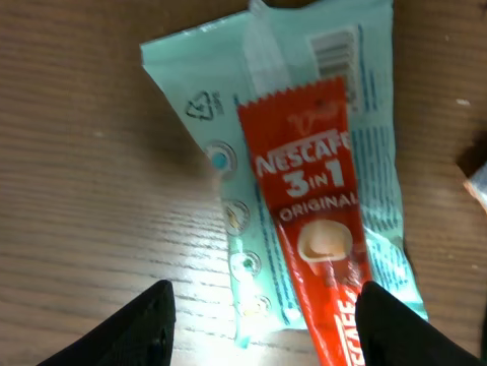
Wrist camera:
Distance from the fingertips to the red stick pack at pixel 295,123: 55 mm.
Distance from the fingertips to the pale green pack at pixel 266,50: 78 mm.
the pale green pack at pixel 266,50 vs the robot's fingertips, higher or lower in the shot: Higher.
